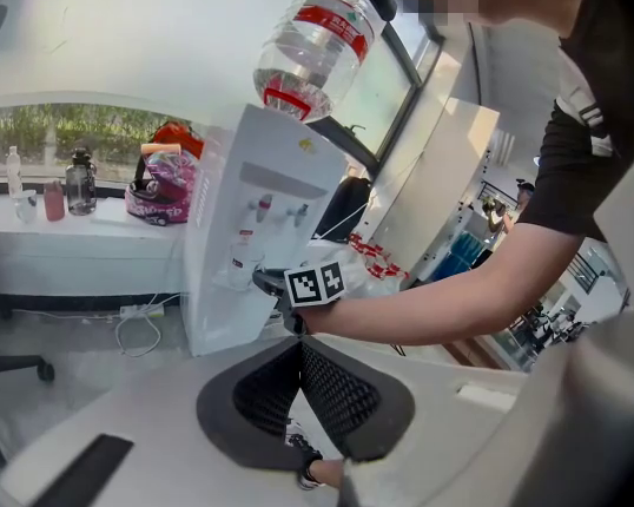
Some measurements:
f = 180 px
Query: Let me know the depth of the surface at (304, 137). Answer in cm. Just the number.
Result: 31.1
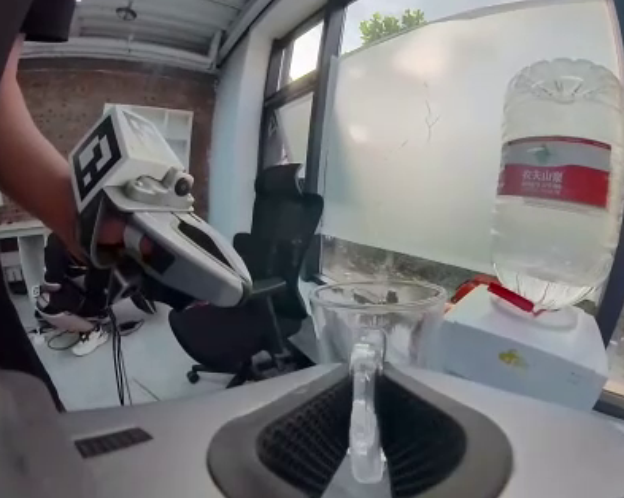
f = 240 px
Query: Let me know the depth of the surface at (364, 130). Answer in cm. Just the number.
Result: 131.6
